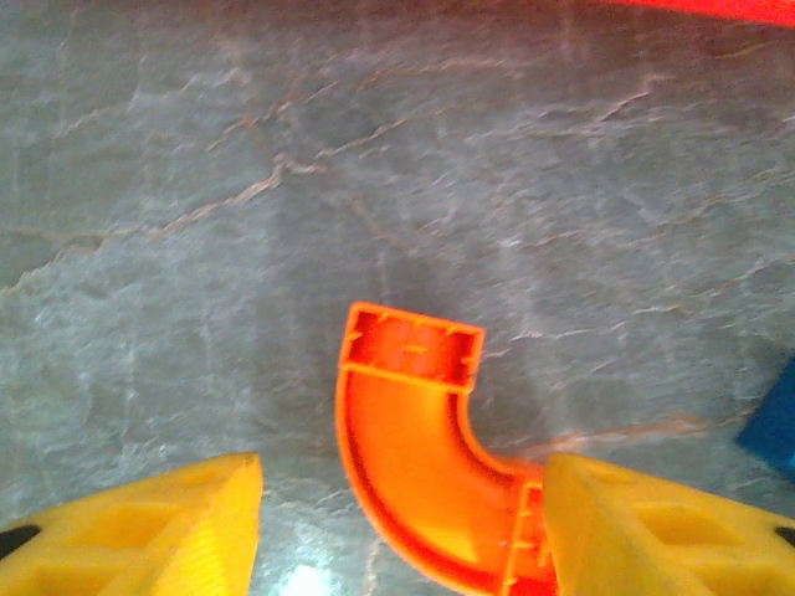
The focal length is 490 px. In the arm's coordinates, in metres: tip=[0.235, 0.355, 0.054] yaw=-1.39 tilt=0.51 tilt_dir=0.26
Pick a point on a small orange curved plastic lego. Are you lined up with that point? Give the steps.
Small orange curved plastic lego: pixel (456, 508)
Where the gripper would land: (409, 441)
Error right in the picture ~ 0.012 m
Error up in the picture ~ -0.016 m
Picture right, in the arm's axes = (cos(yaw), sin(yaw)) = (cos(-1.39), sin(-1.39)) = (0.180, -0.984)
Picture up, in the arm's axes = (-sin(yaw), cos(yaw)) = (0.984, 0.180)
Move = error right * picture right + error up * picture up = 0.012 * (0.180, -0.984) + (-0.016) * (0.984, 0.180) = (-0.014, -0.015) m
New position = tip + move = (0.235, 0.355) + (-0.014, -0.015) = (0.221, 0.340) m
Distance to move = sqrt((-0.014)**2 + (-0.015)**2) = 0.021 m
Lined up (within 0.02 m)? 0.021 >= 0.02, so no
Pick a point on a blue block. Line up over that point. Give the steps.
Blue block: pixel (768, 433)
Where the gripper would land: (409, 441)
Error right in the picture ~ 0.092 m
Error up in the picture ~ 0.002 m
Picture right, in the arm's axes = (cos(yaw), sin(yaw)) = (cos(-1.39), sin(-1.39)) = (0.180, -0.984)
Picture up, in the arm's axes = (-sin(yaw), cos(yaw)) = (0.984, 0.180)
Move = error right * picture right + error up * picture up = 0.092 * (0.180, -0.984) + 0.002 * (0.984, 0.180) = (0.019, -0.090) m
New position = tip + move = (0.235, 0.355) + (0.019, -0.090) = (0.254, 0.265) m
Distance to move = sqrt(0.019**2 + (-0.090)**2) = 0.092 m
Lined up before moving (within 0.02 m)? 0.092 >= 0.02, so no
